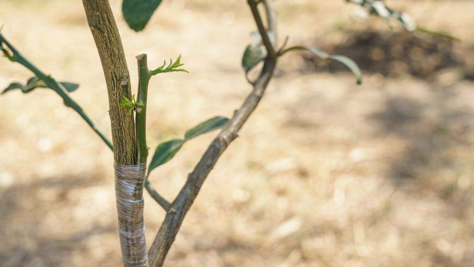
Please tell me the depth of the green leaf located at column 333, row 57 as seen from the camera. Round it. Answer in a sentence.

The estimated depth of the green leaf located at column 333, row 57 from the camera is 0.55 metres.

How distant is the green leaf located at column 333, row 57 from the bare branch located at column 157, row 196? Round it. Answer in a sentence.

The estimated distance from the green leaf located at column 333, row 57 to the bare branch located at column 157, row 196 is 0.19 metres.

How far back from the lens is the white plastic wrap? Round it. Answer in a sentence.

The image puts the white plastic wrap at a depth of 0.42 metres.

